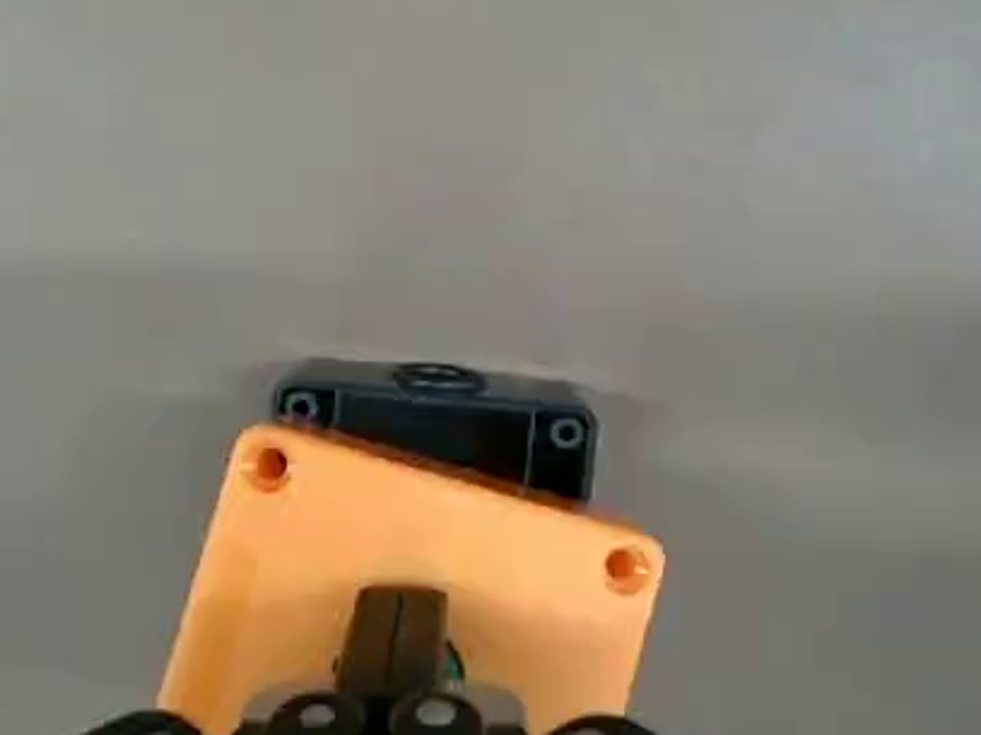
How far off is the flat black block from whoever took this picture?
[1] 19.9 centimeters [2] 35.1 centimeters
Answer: 1
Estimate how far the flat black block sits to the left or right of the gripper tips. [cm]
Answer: 0.3 centimeters to the right.
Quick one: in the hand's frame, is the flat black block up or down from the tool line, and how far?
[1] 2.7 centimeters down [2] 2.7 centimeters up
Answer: 2
